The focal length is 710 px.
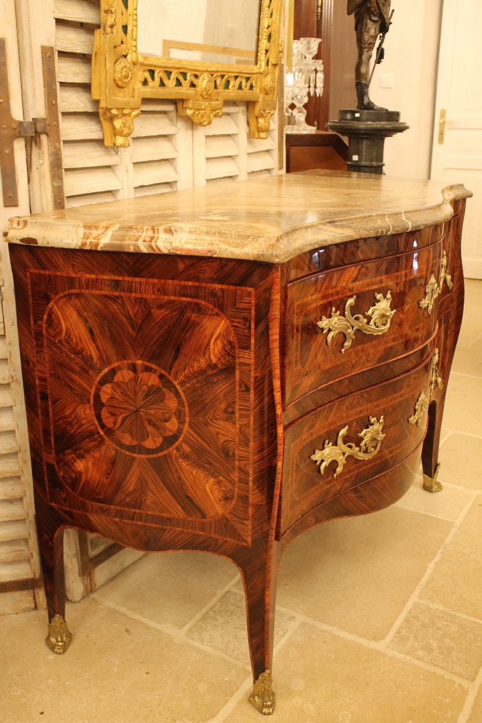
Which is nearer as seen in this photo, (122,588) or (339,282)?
(339,282)

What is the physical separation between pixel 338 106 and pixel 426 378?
531 centimetres

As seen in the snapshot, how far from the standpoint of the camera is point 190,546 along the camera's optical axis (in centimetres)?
154

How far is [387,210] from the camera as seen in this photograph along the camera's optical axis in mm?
1618

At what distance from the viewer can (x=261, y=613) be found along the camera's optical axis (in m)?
1.54

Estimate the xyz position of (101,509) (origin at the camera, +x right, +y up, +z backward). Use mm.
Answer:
(-311, -330, -1591)

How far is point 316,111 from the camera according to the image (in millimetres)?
6324

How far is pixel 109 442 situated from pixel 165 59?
106 centimetres

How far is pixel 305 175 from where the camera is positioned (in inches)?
99.8

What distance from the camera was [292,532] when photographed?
157 centimetres

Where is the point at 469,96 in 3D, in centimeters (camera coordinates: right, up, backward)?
(178, 206, -555)

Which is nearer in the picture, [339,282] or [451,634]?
[339,282]

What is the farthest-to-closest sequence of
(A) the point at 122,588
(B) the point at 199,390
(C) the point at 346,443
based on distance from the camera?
(A) the point at 122,588 > (C) the point at 346,443 > (B) the point at 199,390

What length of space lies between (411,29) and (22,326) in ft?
16.4

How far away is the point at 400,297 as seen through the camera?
5.57ft

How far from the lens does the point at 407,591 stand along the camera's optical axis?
204cm

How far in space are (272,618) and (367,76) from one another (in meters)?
2.13

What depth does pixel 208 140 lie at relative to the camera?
2246 mm

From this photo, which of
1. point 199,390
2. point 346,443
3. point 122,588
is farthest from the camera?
point 122,588

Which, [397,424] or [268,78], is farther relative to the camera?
[268,78]

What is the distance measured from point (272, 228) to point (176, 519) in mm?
645

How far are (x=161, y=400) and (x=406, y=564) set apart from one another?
3.68 feet

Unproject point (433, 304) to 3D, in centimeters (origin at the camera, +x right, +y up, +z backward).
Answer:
(51, 15, -188)
